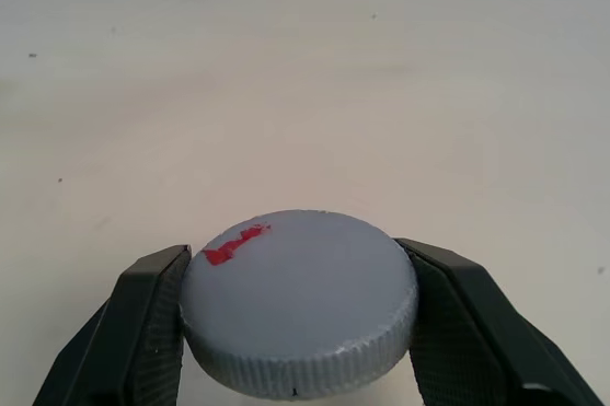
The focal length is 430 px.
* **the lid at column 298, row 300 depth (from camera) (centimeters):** 7.7
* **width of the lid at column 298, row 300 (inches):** 1.7
